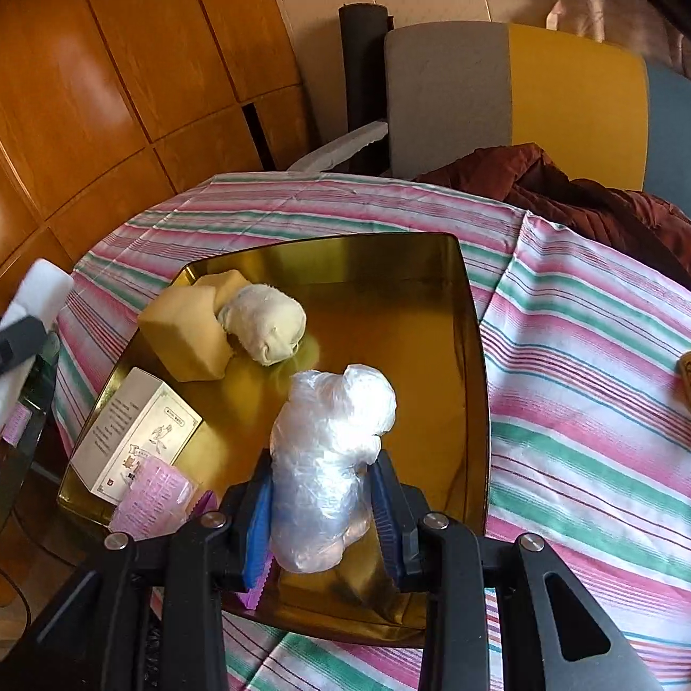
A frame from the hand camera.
Would a person facing the camera need to reach to their left to get the pink packet at 154,495?

no

If someone looks at a mirrored copy of this photo, which side, left or right, should they search for the pink packet at 154,495?

right

Ranking the objects by how close they appear to the image's bottom edge, closest first, does the pink packet at 154,495 rank above the cream cloth roll?

yes

To protect a centred gripper from the yellow sponge, on which side should a bumper pad go, right or left?

left

If an object at the centre and the yellow sponge were listed from right to left, would the yellow sponge be listed after or before the centre object?

after

